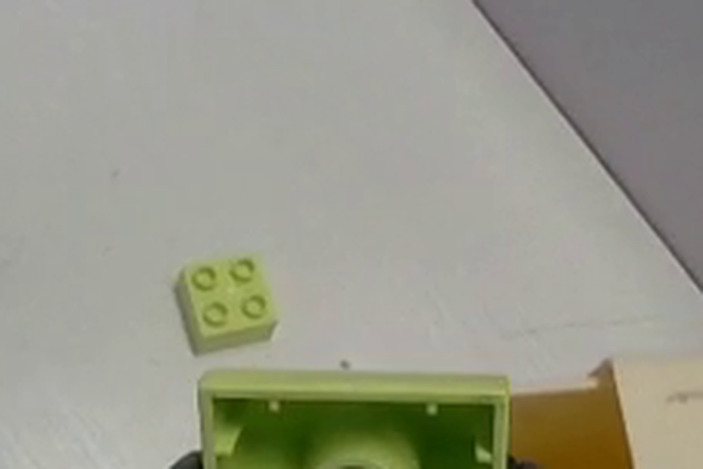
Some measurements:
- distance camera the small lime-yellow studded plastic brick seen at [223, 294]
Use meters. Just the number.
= 0.479
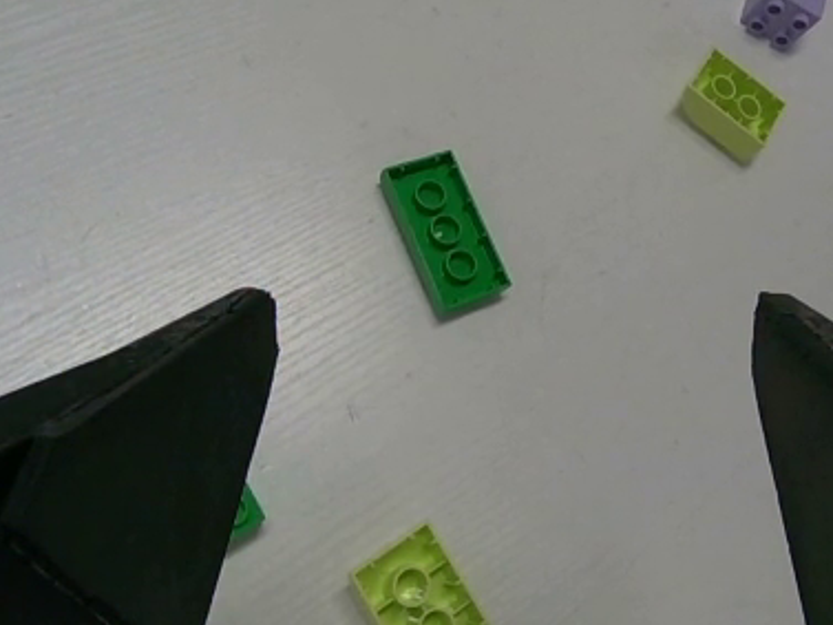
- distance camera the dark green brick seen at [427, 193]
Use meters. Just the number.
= 0.362
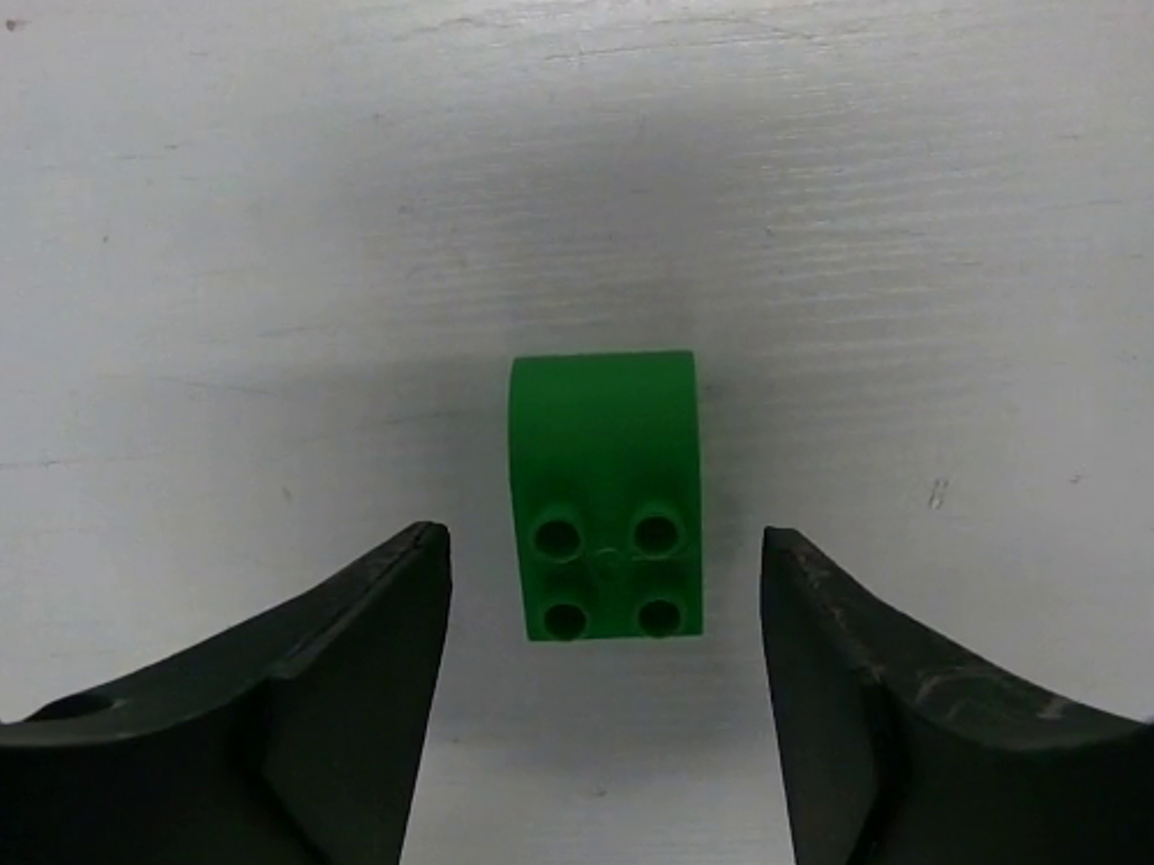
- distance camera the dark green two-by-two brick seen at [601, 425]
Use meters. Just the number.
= 0.148
